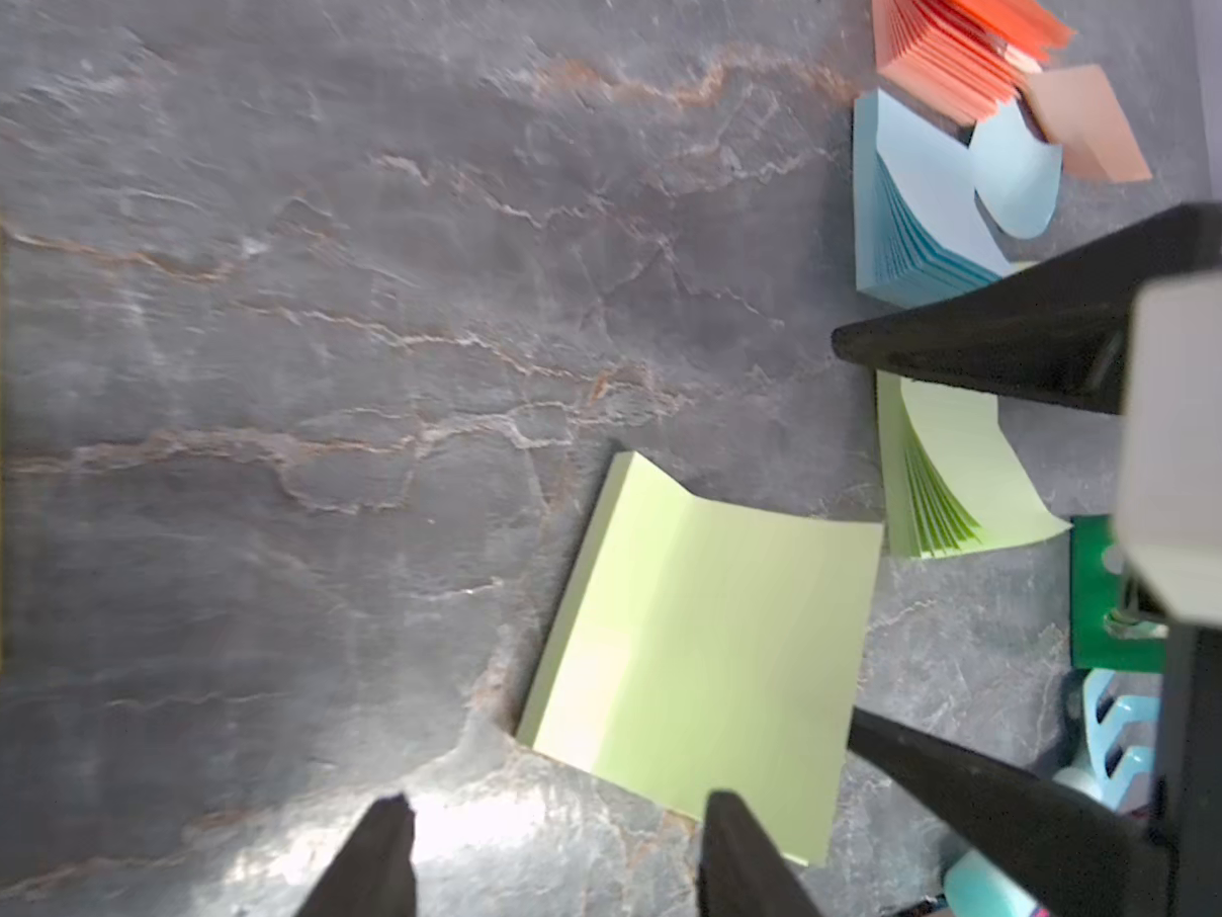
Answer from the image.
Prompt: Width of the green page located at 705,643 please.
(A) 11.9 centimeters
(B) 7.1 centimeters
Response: B

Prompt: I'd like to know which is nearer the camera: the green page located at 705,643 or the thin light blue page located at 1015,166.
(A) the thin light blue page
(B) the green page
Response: B

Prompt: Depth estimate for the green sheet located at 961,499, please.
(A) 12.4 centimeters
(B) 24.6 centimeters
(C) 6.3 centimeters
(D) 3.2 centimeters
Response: B

